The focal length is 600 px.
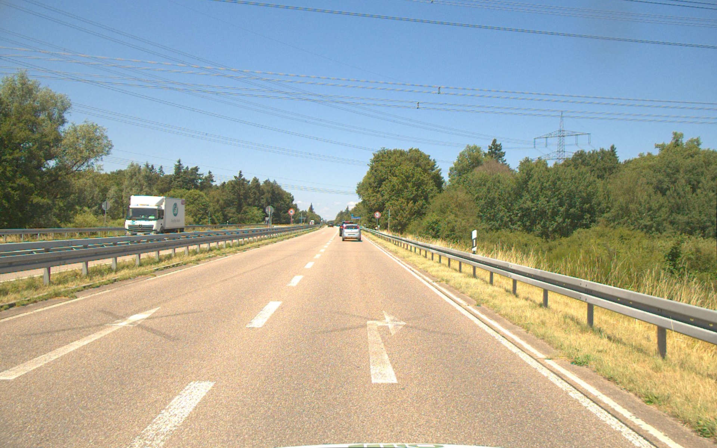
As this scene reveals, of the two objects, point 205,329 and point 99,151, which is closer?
point 205,329

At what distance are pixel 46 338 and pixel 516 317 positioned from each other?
697cm

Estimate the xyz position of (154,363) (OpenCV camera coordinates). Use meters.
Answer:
(-2.30, 1.50, 6.61)

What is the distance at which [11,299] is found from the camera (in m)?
10.8

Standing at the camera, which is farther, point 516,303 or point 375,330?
point 516,303

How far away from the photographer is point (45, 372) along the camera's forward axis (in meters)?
6.15

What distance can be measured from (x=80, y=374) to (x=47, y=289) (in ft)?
25.2

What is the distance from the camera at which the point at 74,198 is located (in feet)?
197

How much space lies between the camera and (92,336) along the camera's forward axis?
8.15 metres

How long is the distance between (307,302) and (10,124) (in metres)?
49.6

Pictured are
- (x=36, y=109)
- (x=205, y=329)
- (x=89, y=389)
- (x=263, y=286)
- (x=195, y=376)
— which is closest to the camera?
(x=89, y=389)

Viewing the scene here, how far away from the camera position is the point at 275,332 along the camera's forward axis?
28.1ft

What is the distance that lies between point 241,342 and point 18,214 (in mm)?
50758

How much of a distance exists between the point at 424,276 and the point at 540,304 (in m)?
7.33

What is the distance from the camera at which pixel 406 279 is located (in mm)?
17210

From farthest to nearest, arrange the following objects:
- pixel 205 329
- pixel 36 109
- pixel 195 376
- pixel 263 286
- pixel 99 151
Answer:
pixel 99 151 → pixel 36 109 → pixel 263 286 → pixel 205 329 → pixel 195 376

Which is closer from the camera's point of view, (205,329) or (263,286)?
(205,329)

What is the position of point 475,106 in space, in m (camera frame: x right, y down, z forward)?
(8.99, -8.74, 48.50)

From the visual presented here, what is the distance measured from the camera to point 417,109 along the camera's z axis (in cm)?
4796

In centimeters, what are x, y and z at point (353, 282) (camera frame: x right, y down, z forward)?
(-30, 158, 1616)

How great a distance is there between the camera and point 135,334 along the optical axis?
822cm

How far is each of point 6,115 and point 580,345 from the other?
198ft

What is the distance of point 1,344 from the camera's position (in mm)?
7519
